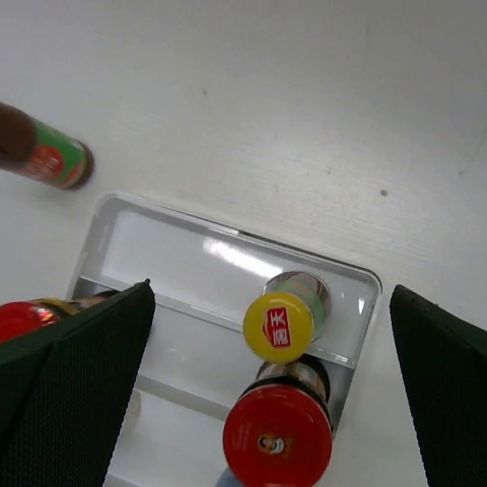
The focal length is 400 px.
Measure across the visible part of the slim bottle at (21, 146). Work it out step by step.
True size ≈ 4.8 cm
Endpoints: (13, 172), (31, 118)
Size in the image = √((31 - 13)² + (172 - 118)²) = 57 px
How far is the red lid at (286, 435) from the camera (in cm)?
24.1
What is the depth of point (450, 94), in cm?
37.7
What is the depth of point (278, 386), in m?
0.242
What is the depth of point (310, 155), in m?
0.388
